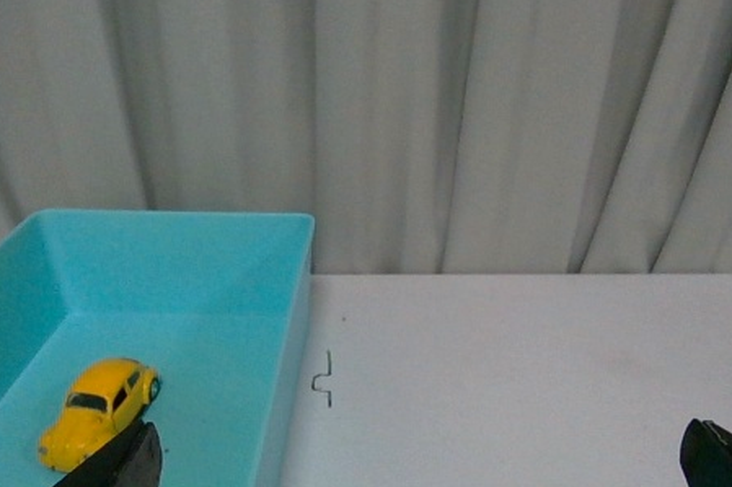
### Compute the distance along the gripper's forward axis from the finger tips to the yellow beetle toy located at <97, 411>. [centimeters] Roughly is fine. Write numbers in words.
Twenty-four centimetres.

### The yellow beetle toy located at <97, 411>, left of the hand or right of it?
Left.

